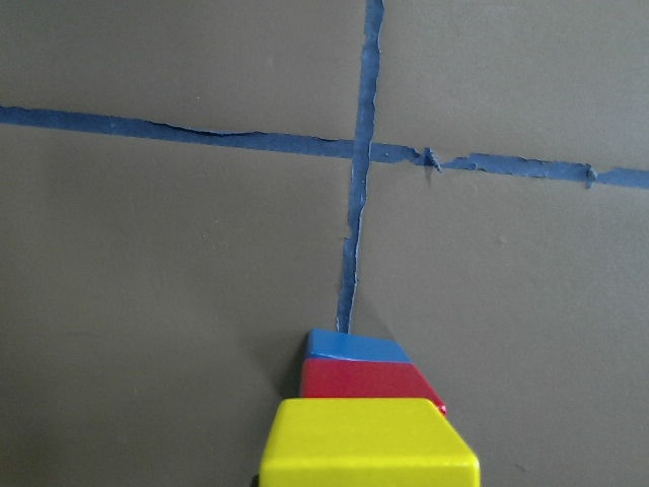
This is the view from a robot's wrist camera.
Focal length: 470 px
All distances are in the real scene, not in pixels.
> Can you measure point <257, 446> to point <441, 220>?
About 0.161 metres.
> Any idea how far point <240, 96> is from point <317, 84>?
About 0.042 metres.
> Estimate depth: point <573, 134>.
About 0.257 metres.
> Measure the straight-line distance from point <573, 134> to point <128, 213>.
About 0.246 metres.
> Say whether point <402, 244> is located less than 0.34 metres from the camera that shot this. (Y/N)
Y.
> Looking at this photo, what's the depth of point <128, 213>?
About 0.256 metres.
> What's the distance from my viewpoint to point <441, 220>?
About 0.258 metres.
